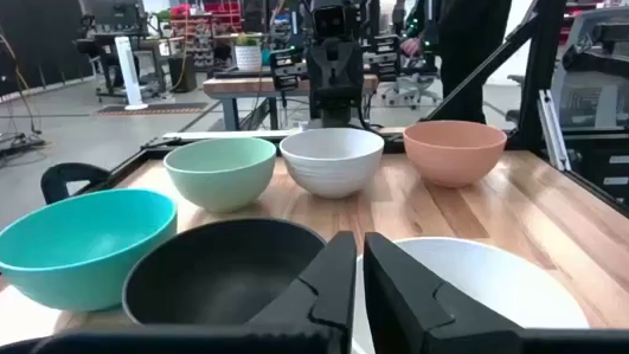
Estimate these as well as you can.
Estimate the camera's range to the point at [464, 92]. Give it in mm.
688 millimeters
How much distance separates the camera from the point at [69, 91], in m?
5.007 meters
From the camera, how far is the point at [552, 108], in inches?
26.0 inches
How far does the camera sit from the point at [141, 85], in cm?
488.8 centimeters
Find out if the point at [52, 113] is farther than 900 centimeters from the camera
No
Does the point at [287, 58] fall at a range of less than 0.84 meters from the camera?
Yes
